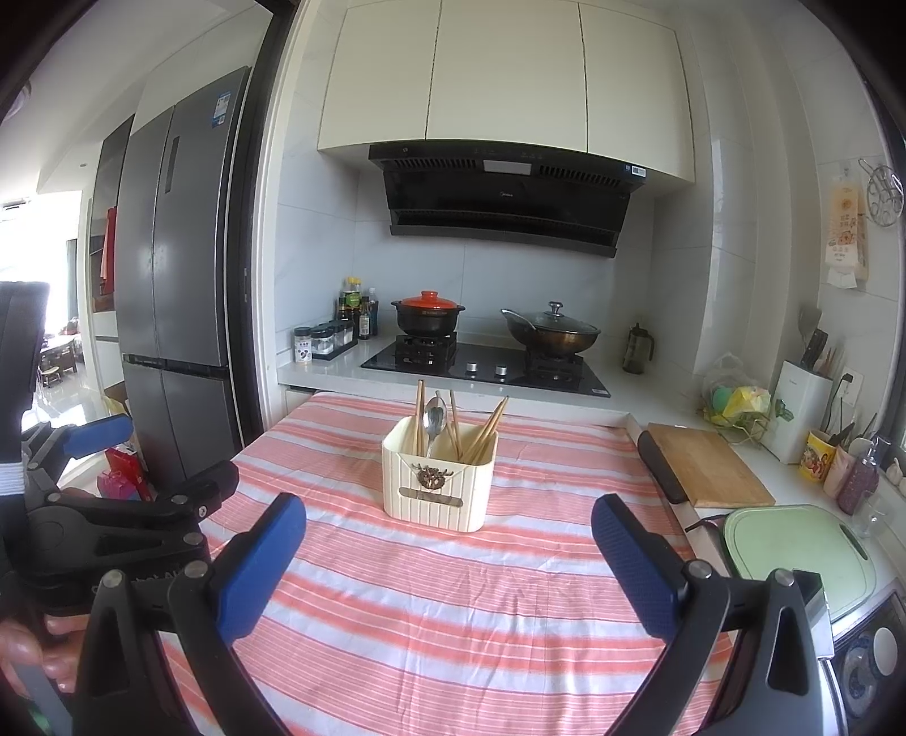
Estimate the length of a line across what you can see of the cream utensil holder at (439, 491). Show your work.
Real size ≈ 15.8 cm
Opposite edges: (382, 464), (490, 484)
Apparent size = sqrt((490 - 382)^2 + (484 - 464)^2) = 110 px
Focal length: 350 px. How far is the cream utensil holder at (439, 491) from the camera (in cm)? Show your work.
Distance = focal length * real size / apparent size = 350 * 15.8 / 110 = 50.3 cm
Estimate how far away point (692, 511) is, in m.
0.457
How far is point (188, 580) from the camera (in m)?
0.061
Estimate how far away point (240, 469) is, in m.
0.578
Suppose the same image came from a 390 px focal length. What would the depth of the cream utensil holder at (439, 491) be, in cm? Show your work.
Distance = focal length * real size / apparent size = 390 * 15.8 / 110 = 56.0 cm
